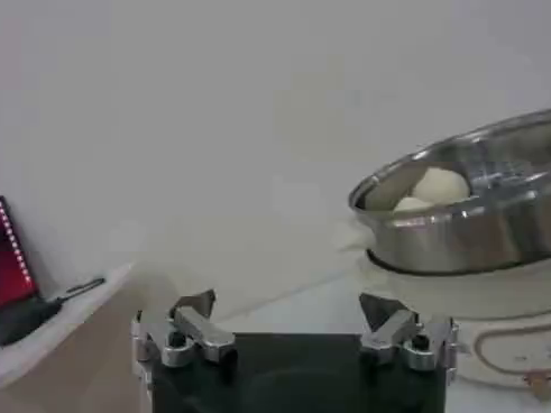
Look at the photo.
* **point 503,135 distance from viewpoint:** 51.7 cm
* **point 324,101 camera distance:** 71.6 cm
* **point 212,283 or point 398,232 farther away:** point 212,283
